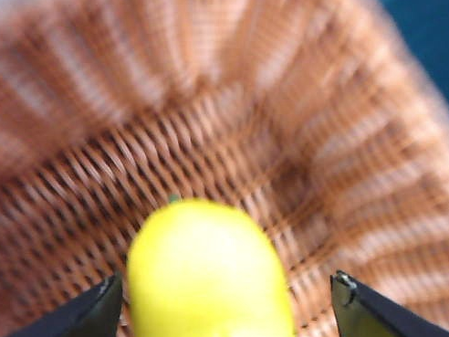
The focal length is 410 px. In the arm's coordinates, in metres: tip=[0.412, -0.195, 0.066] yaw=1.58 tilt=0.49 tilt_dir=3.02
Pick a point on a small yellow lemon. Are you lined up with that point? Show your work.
Small yellow lemon: at (211, 312)
Where the gripper would land: (228, 286)
Error right in the picture: about -0.006 m
Error up in the picture: about -0.007 m
Picture right, in the arm's axes = (cos(yaw), sin(yaw)) = (cos(1.58), sin(1.58)) = (-0.009, 1.000)
Picture up, in the arm's axes = (-sin(yaw), cos(yaw)) = (-1.000, -0.009)
Move = error right * picture right + error up * picture up = -0.006 * (-0.009, 1.000) + (-0.007) * (-1.000, -0.009) = (0.007, -0.006) m
Target = tip + move = (0.412, -0.195) + (0.007, -0.006) = (0.419, -0.201) m
Distance to move = sqrt(0.007^2 + (-0.006)^2) = 0.009 m
Lined up (within 0.02 m)? 0.009 < 0.02, so yes
